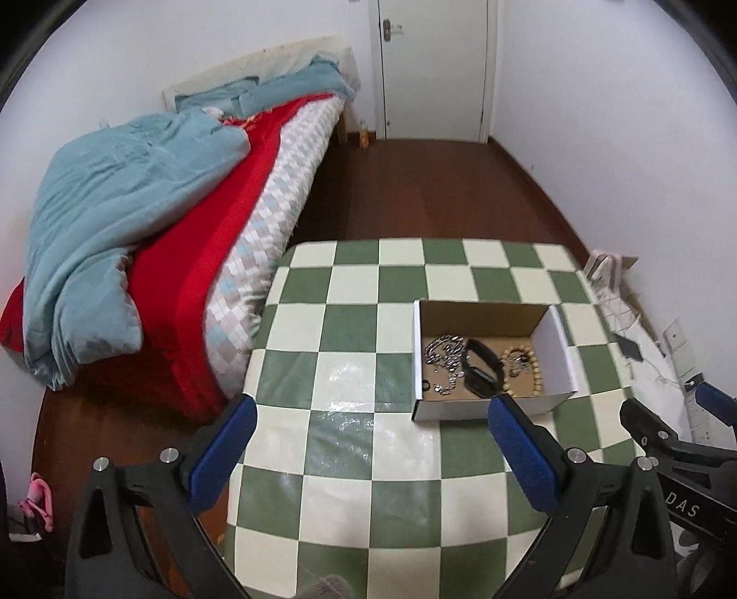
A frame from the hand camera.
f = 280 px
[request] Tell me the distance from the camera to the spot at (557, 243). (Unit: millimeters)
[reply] The camera is 1122 millimeters from the spot at (557, 243).
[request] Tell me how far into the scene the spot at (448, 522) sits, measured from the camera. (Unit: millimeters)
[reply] That's 223 millimeters.
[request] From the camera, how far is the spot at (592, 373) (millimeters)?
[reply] I'd estimate 304 millimeters.
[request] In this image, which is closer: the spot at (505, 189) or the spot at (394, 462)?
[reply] The spot at (394, 462), by the look of it.
